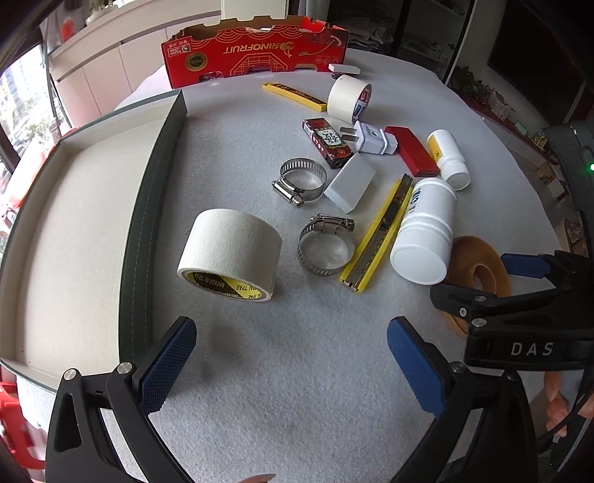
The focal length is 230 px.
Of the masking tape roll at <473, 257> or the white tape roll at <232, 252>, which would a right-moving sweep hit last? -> the masking tape roll
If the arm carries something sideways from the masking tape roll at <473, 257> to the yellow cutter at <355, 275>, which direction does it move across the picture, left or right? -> left
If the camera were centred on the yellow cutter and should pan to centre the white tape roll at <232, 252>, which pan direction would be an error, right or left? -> right
